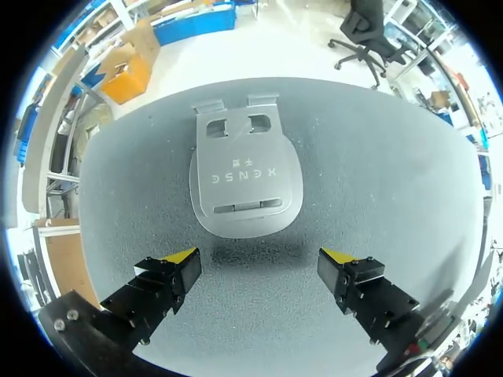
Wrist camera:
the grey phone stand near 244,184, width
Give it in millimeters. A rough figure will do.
86 millimetres
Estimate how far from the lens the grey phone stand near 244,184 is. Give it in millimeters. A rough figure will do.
104 millimetres
